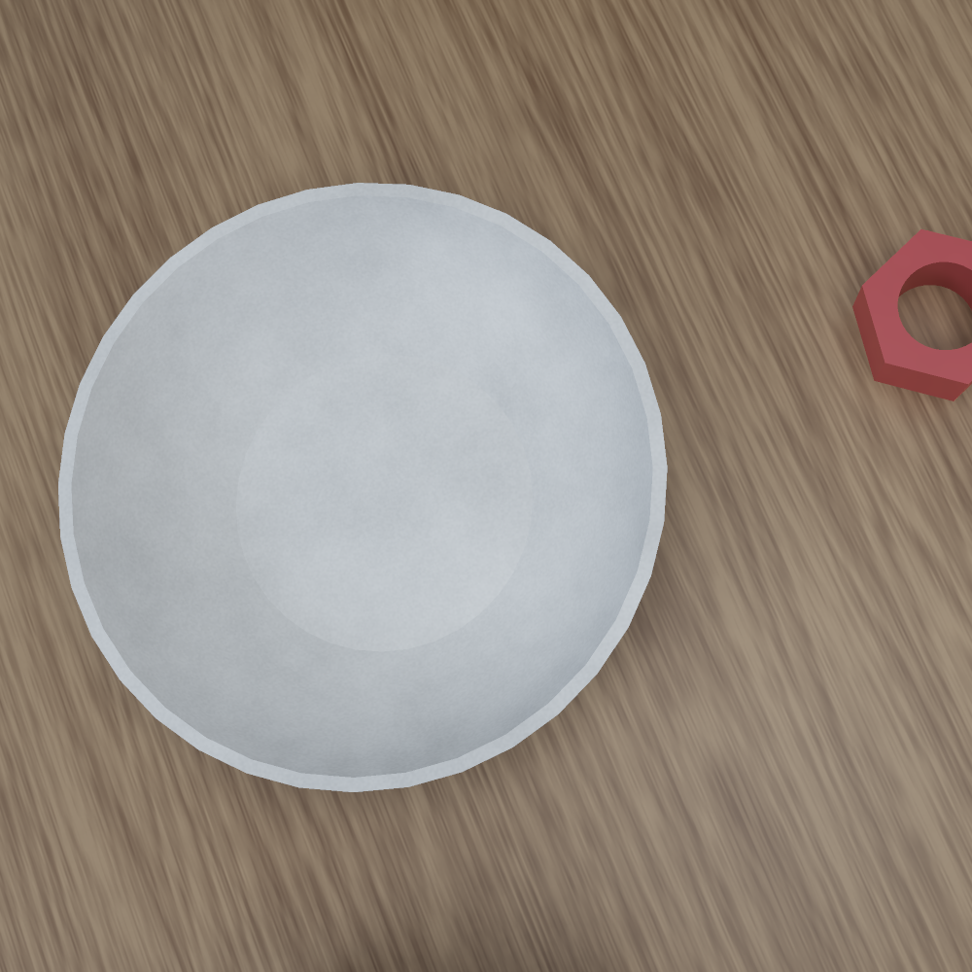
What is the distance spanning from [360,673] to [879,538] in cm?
12.3

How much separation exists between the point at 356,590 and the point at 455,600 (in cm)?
2.4

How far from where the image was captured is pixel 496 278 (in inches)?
13.25

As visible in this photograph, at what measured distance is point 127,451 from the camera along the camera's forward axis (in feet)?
1.110

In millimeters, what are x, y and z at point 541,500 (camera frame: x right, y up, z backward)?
(13, -3, -343)

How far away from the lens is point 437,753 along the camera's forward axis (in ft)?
1.019

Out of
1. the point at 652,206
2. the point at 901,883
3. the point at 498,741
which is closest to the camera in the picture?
the point at 498,741

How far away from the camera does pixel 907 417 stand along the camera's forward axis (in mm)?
343

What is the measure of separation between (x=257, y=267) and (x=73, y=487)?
65 mm

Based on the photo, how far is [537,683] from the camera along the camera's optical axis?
1.039 feet

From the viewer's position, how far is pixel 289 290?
0.346m

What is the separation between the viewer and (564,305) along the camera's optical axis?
0.328 meters

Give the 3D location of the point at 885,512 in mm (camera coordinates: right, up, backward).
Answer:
(91, -6, -340)

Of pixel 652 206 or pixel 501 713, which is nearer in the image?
pixel 501 713

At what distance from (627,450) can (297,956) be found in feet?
0.451

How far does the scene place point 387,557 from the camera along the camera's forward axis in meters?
0.347

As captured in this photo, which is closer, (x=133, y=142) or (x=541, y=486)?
(x=541, y=486)

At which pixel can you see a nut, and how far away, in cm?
[887, 331], 33.0 cm
